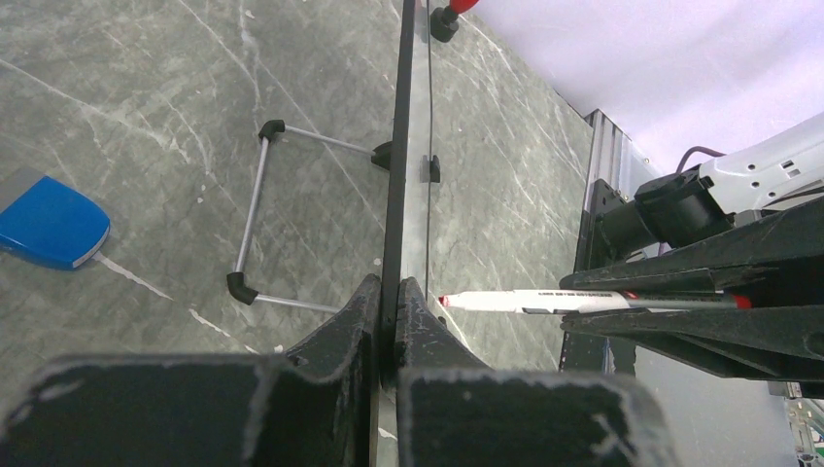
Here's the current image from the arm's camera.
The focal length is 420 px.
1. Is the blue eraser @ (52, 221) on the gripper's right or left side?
left
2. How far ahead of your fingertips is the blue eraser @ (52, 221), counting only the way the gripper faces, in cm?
6.9
